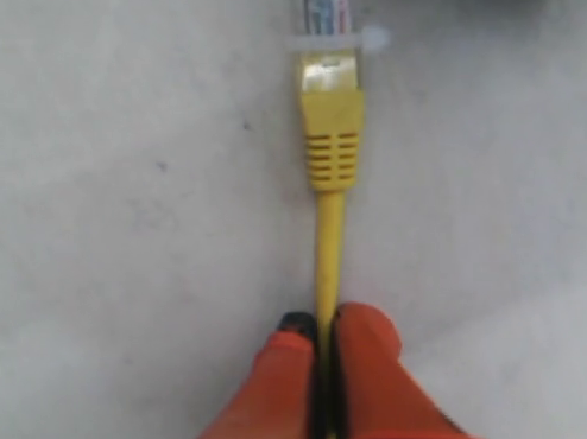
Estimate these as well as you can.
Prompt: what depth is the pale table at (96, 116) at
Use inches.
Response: 4.5

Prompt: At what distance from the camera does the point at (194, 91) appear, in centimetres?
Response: 11.6

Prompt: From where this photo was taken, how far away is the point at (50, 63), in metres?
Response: 0.111

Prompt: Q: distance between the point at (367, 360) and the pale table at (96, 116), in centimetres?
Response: 6.8

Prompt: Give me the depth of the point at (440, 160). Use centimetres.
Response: 12.7

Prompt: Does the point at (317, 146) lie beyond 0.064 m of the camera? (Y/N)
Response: Y

